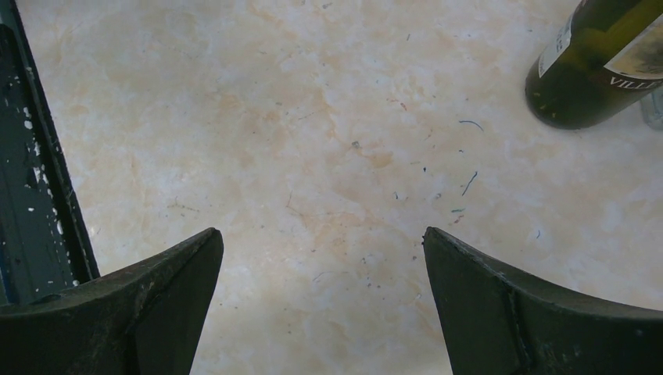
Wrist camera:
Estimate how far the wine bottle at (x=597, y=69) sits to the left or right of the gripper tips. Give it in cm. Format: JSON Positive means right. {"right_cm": 17}
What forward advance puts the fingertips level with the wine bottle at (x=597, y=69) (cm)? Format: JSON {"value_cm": 11}
